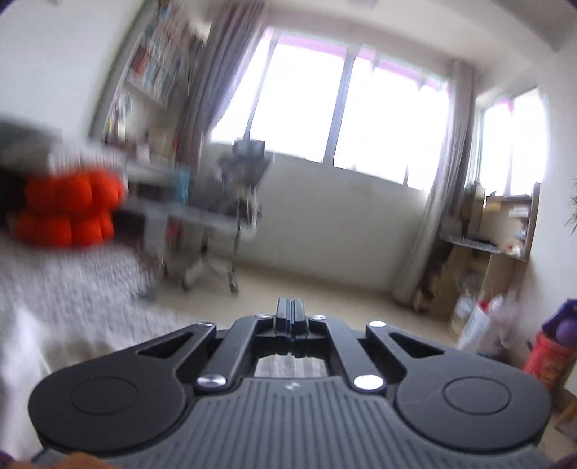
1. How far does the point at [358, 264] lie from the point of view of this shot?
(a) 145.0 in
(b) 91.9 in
(b) 91.9 in
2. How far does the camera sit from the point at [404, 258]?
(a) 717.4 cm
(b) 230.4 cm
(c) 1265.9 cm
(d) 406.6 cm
(b) 230.4 cm
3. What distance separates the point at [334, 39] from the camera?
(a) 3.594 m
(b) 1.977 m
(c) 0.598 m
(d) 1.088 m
(b) 1.977 m
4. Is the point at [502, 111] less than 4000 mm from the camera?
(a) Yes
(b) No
(a) Yes
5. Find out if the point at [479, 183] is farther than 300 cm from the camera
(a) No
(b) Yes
(a) No
